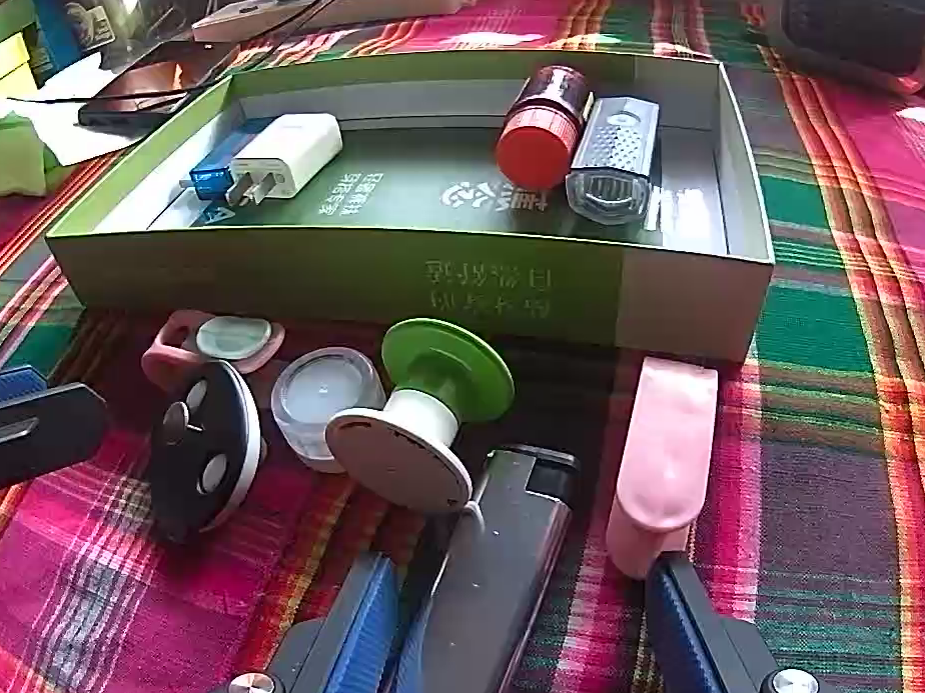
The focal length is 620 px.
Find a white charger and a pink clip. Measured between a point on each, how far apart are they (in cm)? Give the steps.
White charger: pixel (294, 145), depth: about 22.0 cm
Pink clip: pixel (661, 489), depth: about 11.4 cm
Offset in the image plane: about 16.9 cm
Depth offset = 22.0 - 11.4 = 10.6 cm
Straight-line distance = sqrt(offset in the image plane^2 + depth offset^2) = sqrt(16.9^2 + 10.6^2) = 19.9 cm
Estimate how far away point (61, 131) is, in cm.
26.5
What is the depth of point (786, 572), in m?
0.124
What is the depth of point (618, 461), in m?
0.145
